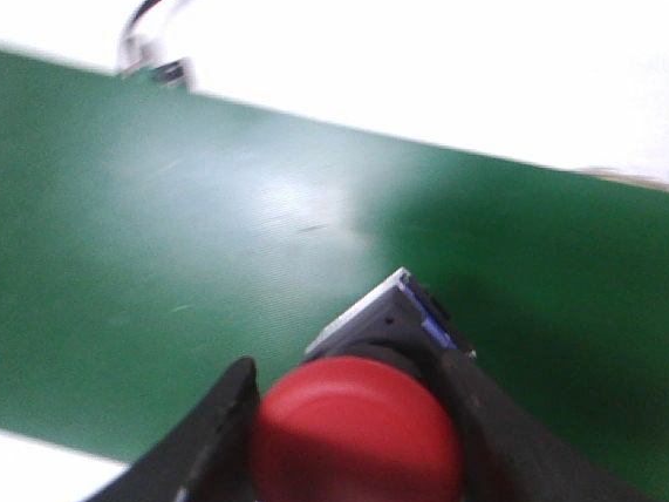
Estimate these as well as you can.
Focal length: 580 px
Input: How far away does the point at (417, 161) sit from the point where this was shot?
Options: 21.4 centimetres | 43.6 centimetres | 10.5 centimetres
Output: 21.4 centimetres
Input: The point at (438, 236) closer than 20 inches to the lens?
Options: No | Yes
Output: Yes
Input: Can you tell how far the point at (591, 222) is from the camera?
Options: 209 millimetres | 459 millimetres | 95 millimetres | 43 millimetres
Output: 209 millimetres
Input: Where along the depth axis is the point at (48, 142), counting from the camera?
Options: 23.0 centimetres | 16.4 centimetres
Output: 23.0 centimetres
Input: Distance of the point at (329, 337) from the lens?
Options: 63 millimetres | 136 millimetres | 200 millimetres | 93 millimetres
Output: 136 millimetres
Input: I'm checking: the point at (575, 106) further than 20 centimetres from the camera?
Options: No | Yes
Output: Yes
